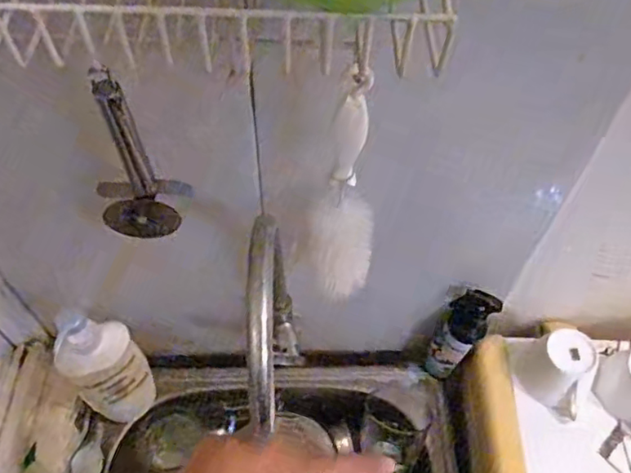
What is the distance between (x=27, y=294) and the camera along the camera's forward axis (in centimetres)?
68.0

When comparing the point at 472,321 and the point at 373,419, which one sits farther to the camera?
the point at 373,419

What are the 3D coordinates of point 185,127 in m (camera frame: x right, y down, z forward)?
(-0.158, -0.133, 0.720)

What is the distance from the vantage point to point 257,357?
0.390 meters

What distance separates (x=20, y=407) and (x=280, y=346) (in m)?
0.331

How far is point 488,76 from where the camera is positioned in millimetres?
885

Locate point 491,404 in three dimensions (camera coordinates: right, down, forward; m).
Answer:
(0.217, 0.208, 0.725)

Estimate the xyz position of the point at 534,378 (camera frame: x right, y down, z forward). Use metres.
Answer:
(0.267, 0.173, 0.715)

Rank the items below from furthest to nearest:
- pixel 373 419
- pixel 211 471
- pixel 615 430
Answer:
pixel 373 419 → pixel 615 430 → pixel 211 471

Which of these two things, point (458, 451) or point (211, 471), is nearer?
point (211, 471)

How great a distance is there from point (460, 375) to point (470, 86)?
429mm

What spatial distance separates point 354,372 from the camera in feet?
2.673

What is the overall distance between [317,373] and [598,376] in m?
0.359

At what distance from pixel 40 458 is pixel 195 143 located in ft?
1.372

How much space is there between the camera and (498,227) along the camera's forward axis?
916 mm

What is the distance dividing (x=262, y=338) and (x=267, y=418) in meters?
0.059

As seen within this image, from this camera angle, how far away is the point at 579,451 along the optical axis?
683 millimetres

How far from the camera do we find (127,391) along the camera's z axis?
0.708 metres

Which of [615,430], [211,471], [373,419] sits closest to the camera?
[211,471]

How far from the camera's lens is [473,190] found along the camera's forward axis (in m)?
0.922

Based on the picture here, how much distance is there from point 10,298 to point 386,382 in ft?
1.566

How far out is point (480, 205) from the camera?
0.922 meters

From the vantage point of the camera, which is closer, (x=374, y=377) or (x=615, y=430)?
(x=615, y=430)
